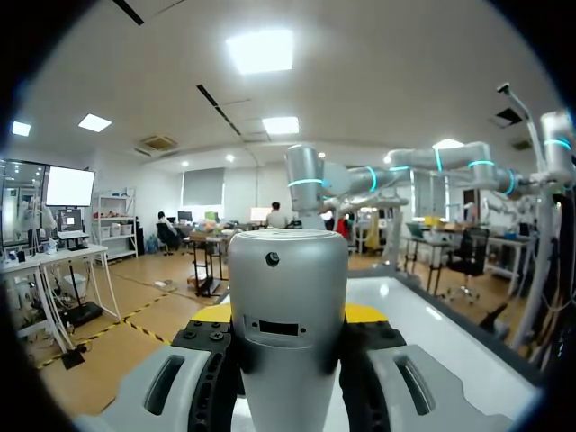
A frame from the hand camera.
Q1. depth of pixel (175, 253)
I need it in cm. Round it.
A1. Roughly 436 cm.

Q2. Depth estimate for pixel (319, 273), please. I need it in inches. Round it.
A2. Maybe 3 in.

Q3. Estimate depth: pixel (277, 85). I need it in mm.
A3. Estimated at 1951 mm.

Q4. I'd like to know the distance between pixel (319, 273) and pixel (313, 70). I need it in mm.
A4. Around 2373 mm, point to point.

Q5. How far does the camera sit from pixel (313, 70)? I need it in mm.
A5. The camera is 1652 mm from pixel (313, 70).

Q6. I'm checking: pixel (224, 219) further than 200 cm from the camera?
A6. Yes.

